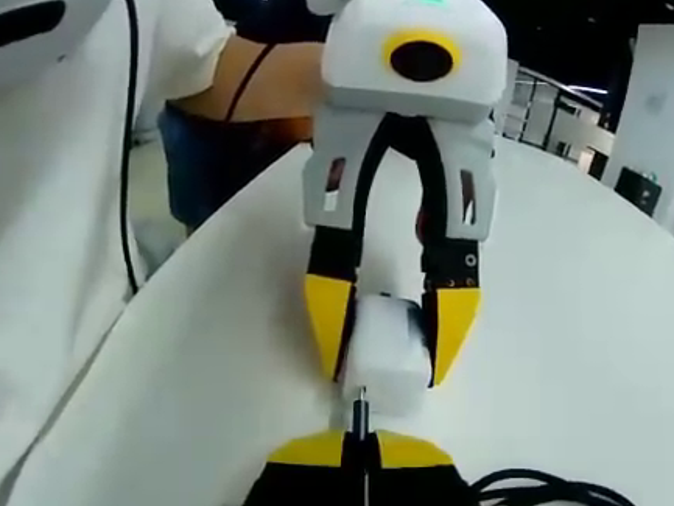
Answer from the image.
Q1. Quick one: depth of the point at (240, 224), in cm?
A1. Roughly 29.7 cm

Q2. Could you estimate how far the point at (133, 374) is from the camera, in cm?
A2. Roughly 14.2 cm

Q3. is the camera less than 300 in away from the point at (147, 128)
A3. Yep

